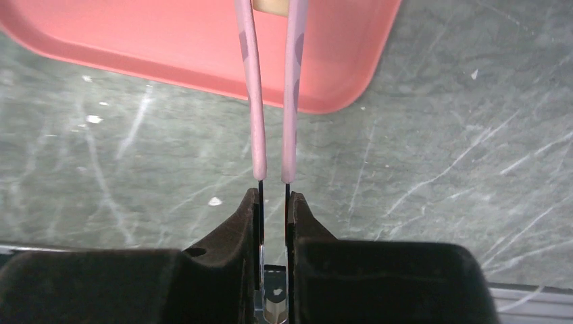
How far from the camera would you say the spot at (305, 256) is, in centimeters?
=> The camera is 3.9 cm from the spot at (305, 256).
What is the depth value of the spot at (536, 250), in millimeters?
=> About 304 mm.
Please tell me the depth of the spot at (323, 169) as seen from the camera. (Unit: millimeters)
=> The depth is 236 mm.
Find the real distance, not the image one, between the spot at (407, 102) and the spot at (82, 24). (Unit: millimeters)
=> 214 mm or so.
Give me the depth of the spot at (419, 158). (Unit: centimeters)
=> Maybe 23.6 cm.
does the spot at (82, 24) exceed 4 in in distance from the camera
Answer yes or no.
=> Yes.
